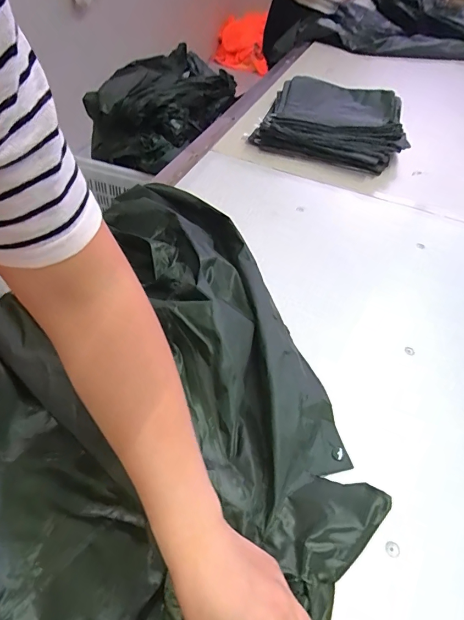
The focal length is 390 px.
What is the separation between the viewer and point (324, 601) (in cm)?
32.2

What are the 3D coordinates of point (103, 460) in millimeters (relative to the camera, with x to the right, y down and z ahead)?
(-118, 137, 361)

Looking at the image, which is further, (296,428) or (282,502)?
(296,428)

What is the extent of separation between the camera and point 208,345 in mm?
438

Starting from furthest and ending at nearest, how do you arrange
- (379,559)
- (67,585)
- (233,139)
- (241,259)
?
(233,139), (241,259), (379,559), (67,585)

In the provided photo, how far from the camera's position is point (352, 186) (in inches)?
31.28

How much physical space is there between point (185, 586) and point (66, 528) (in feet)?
0.479

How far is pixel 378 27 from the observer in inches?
58.73

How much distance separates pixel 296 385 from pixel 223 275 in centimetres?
17.4

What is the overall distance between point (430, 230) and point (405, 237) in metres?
0.052

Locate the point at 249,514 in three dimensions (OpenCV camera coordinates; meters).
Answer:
(0.016, 0.182, 0.352)

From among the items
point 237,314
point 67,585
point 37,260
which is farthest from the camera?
point 237,314

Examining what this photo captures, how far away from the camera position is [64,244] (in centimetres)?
25.4

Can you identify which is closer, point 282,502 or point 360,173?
point 282,502

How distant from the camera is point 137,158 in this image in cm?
145.5

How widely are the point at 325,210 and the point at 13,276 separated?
60.1 cm

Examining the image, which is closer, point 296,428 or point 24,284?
point 24,284

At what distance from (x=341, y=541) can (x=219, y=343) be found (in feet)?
0.715

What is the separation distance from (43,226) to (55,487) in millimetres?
264

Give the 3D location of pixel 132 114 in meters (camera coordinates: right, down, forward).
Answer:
(-0.382, -0.752, 1.497)

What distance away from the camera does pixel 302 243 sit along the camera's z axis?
2.363 feet

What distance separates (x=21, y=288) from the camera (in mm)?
279

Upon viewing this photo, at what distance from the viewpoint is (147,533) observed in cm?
35.5
